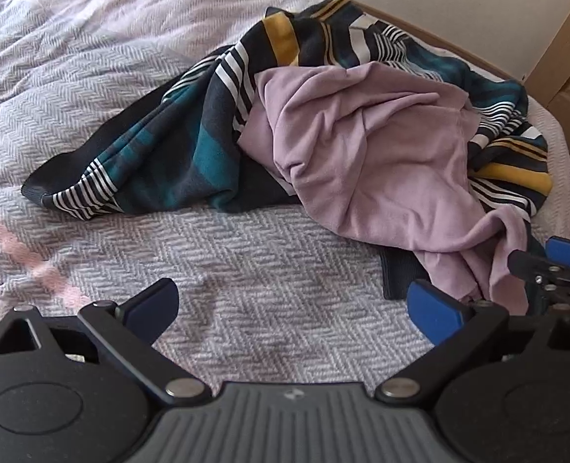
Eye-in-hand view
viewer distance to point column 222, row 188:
32 cm
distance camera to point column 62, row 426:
5 cm
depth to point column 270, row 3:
44 cm
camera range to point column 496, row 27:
97 cm
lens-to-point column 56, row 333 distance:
8 cm
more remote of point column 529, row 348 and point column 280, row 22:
Point column 280, row 22
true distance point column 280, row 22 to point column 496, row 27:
107 cm
